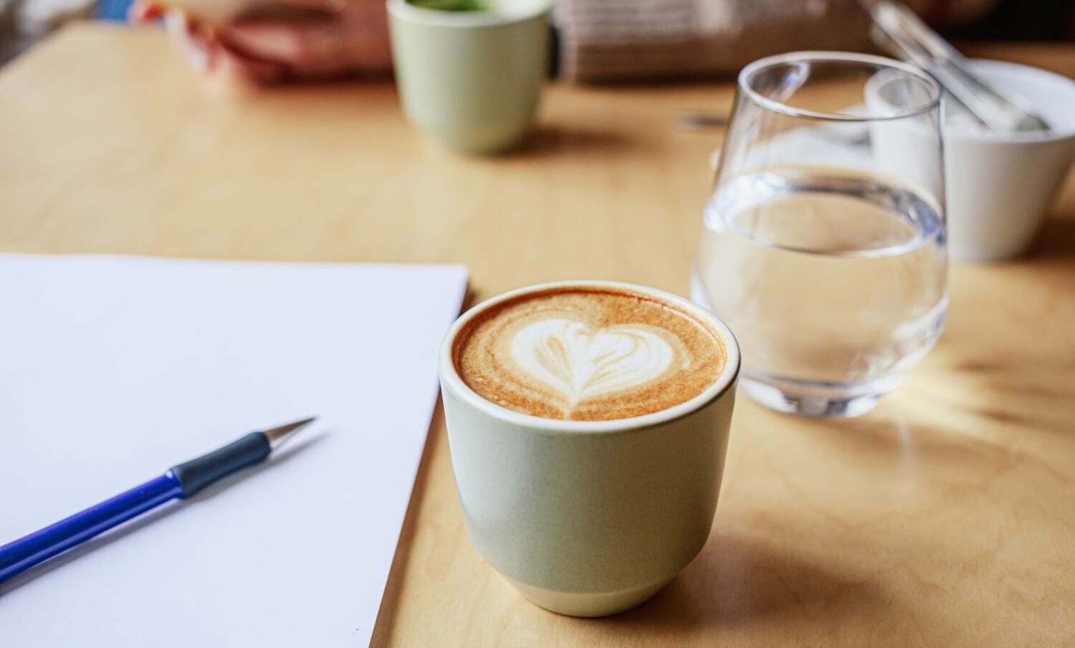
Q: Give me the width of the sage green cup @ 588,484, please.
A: Approximately 89 mm.
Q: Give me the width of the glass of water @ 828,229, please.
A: Approximately 81 mm.
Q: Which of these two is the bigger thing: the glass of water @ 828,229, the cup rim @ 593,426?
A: The glass of water is bigger in reality.
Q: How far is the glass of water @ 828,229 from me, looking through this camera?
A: Close to 513 mm.
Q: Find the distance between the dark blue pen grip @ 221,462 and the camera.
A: I'd estimate 464 mm.
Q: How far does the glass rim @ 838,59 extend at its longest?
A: It comes to about 69 mm.
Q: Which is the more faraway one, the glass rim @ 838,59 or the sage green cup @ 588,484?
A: The glass rim, I'd say.
